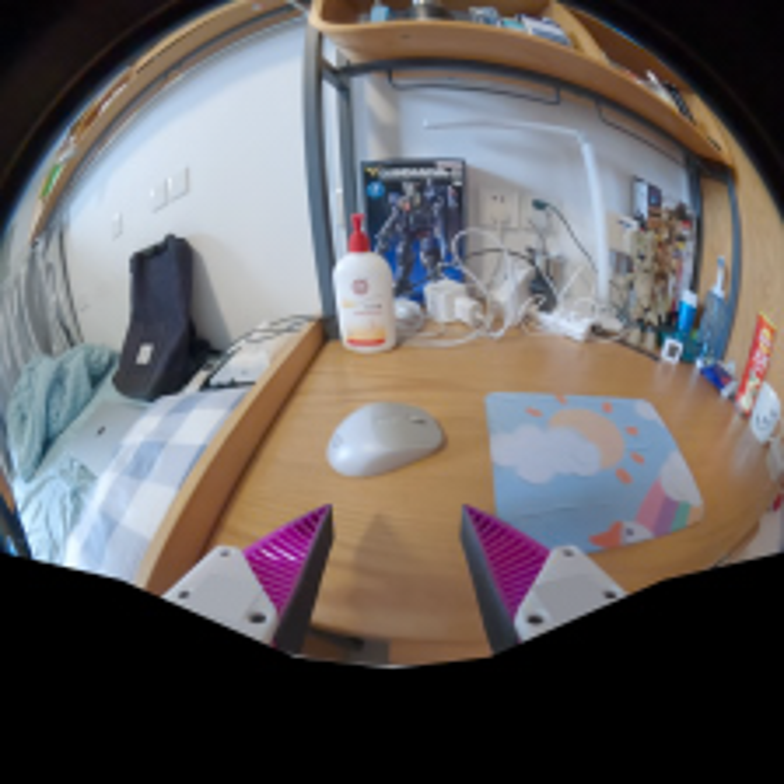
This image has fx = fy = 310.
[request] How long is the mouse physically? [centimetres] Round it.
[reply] 10
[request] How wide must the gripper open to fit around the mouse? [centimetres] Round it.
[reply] 6
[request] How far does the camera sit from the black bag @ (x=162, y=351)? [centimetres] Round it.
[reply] 64
